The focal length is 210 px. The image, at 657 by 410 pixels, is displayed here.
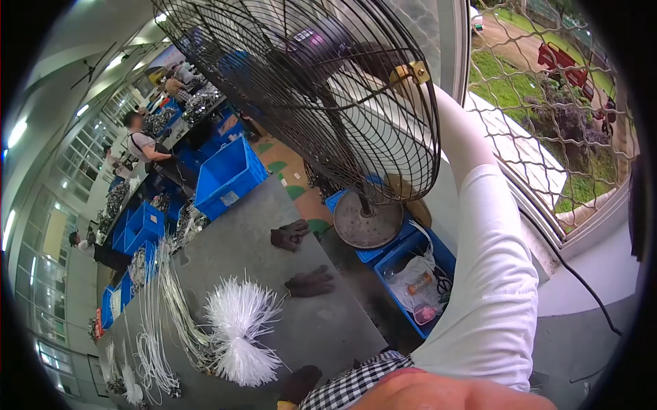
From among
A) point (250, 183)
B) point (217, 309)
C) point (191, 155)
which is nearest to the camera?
point (217, 309)

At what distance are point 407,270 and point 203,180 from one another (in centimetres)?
142.6

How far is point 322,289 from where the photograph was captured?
0.744 metres

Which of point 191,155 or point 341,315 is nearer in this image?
point 341,315

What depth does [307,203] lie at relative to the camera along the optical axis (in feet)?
6.089

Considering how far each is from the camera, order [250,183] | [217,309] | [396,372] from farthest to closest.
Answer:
[250,183] > [217,309] > [396,372]

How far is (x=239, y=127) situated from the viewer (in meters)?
2.441

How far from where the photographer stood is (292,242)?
0.841 m

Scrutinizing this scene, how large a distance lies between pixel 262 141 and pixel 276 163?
0.574m

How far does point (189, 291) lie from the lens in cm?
88.3

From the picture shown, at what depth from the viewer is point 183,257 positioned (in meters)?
0.991

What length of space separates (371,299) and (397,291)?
0.605 ft

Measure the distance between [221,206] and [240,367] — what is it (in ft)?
2.818

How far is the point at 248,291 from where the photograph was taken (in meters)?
0.768

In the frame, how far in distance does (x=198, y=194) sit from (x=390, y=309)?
1.375m

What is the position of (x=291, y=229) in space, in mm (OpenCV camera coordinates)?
(-140, 95, 872)

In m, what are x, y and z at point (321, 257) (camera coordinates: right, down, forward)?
(-0.015, 0.198, 0.807)

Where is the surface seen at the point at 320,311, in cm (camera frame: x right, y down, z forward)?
(-1.8, 38.2, 70.0)

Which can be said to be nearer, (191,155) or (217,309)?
(217,309)

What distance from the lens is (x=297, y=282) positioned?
0.755 metres

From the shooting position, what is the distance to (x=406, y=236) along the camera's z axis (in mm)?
1166

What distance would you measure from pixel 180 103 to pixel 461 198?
4014 millimetres
